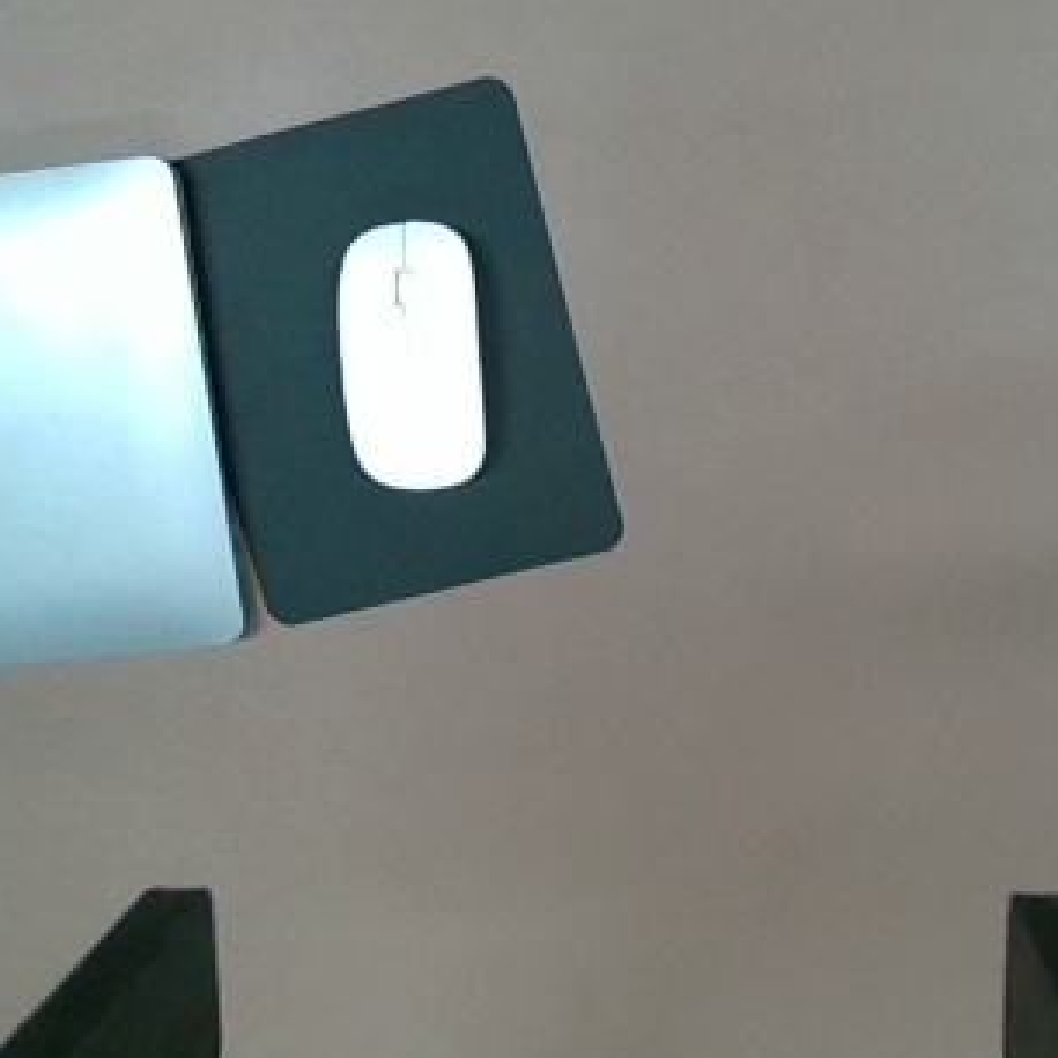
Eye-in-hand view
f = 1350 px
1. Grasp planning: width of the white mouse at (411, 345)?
5.7 cm
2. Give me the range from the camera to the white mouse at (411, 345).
56.1 cm
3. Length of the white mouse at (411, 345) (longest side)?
11.2 cm
